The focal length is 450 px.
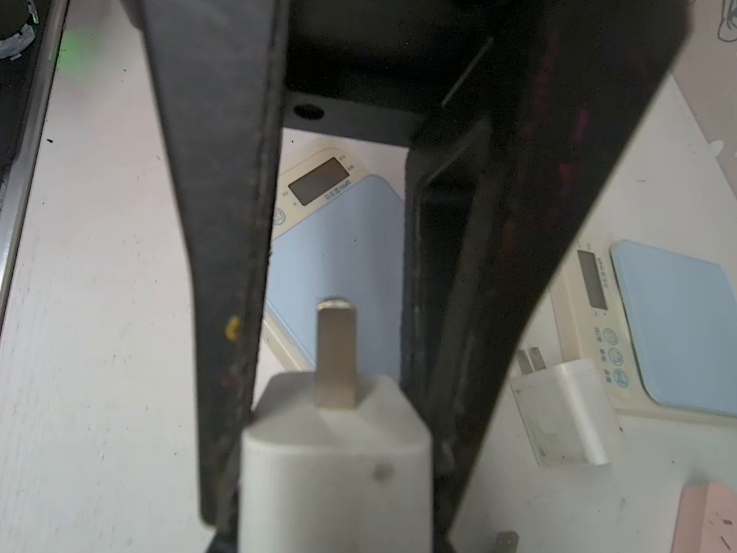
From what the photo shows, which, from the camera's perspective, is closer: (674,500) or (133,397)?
(133,397)

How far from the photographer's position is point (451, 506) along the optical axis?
0.071 metres

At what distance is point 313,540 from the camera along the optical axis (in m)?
0.057

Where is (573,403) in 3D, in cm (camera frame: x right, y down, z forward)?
(12.3, 7.0, 29.7)

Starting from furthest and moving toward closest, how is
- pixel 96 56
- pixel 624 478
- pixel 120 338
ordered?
1. pixel 624 478
2. pixel 96 56
3. pixel 120 338

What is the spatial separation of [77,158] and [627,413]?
42.7cm

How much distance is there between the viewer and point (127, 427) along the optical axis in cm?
23.8

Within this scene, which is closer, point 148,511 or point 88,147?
point 148,511

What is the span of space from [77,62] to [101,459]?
251 millimetres

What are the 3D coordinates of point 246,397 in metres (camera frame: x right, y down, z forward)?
(-0.017, 0.015, 0.061)

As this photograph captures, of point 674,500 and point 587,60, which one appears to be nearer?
point 587,60

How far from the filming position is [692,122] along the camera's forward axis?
23.51 inches

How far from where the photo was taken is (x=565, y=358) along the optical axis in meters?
0.369

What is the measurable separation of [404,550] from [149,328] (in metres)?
0.239

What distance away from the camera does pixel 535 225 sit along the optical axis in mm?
63

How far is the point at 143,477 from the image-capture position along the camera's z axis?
233 mm

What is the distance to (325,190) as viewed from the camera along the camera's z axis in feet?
1.030

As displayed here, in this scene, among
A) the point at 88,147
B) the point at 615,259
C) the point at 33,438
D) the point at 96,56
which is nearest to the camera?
the point at 33,438

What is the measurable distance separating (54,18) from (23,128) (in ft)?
0.312

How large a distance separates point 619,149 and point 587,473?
0.337 meters

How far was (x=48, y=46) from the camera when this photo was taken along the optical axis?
0.951 feet

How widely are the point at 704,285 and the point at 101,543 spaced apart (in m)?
0.479

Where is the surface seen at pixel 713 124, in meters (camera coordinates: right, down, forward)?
(0.450, -0.189, 0.631)
